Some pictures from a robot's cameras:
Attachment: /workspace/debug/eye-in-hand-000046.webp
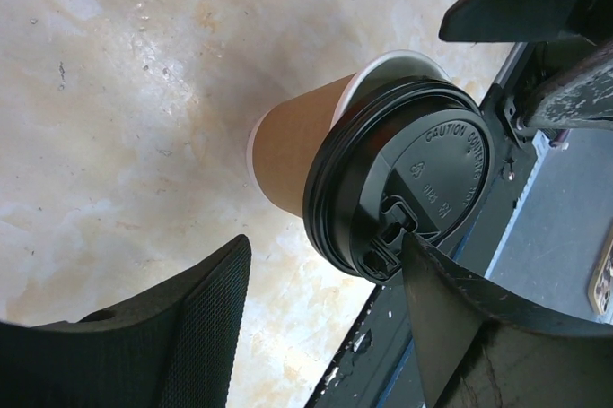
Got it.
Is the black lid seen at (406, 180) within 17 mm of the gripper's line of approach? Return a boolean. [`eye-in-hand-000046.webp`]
false

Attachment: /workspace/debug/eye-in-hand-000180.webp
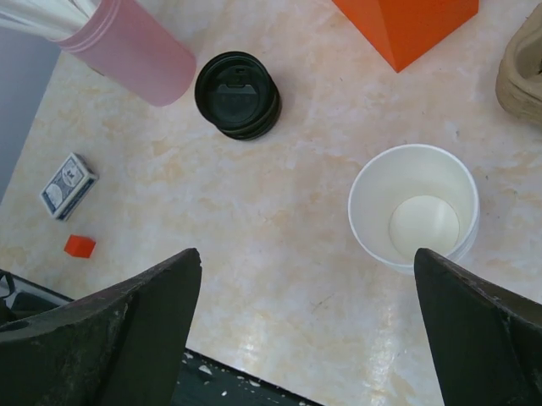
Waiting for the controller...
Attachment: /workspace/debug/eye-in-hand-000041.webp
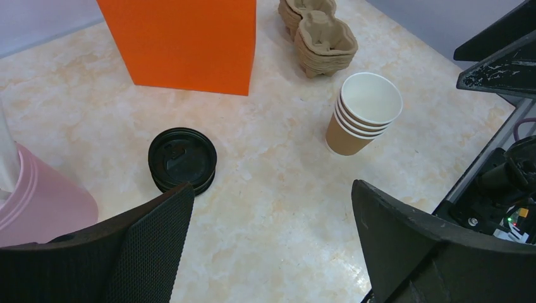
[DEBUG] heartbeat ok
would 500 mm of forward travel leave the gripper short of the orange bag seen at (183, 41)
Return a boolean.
false

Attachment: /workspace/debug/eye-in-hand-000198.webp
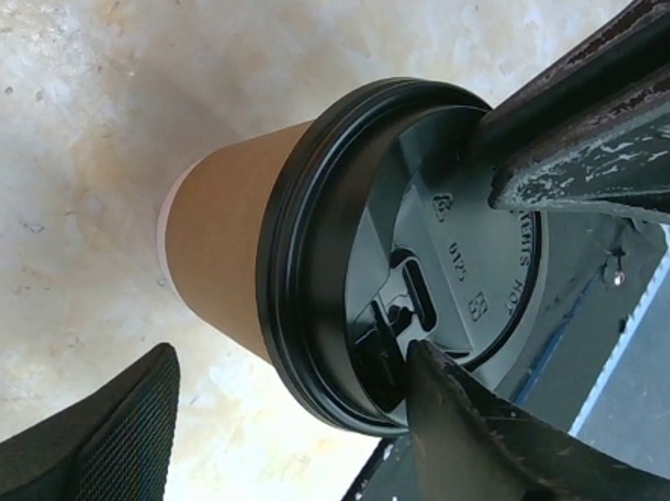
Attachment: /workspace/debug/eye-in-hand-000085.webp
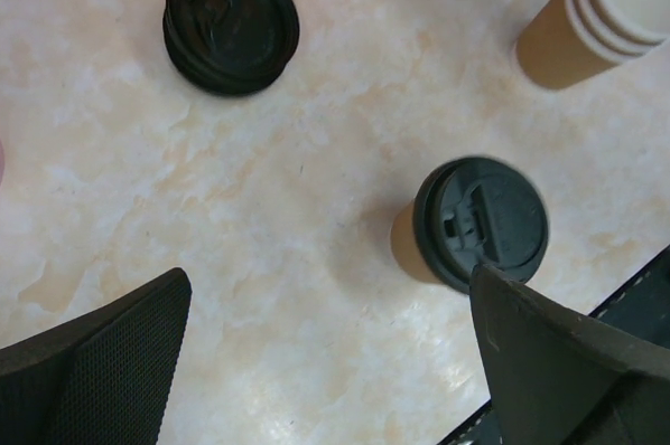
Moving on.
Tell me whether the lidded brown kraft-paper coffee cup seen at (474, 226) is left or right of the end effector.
right

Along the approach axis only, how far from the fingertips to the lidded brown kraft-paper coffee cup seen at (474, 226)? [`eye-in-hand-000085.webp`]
99 mm

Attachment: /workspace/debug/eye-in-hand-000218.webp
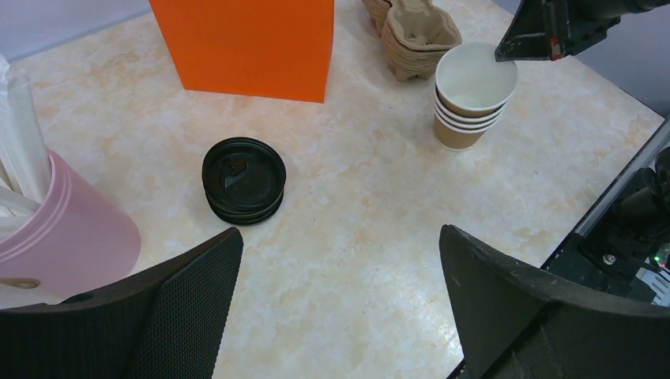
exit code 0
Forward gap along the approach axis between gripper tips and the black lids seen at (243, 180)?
181 mm

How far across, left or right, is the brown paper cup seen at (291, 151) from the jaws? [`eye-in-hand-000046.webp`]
left: 15 mm

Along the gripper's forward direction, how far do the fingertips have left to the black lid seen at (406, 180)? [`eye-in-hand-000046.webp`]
14 mm

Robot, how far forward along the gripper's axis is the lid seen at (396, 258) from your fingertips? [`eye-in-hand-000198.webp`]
12 mm

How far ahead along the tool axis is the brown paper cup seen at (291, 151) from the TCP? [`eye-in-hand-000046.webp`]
41 mm

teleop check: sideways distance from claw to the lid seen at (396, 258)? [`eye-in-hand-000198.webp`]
right: 23 mm

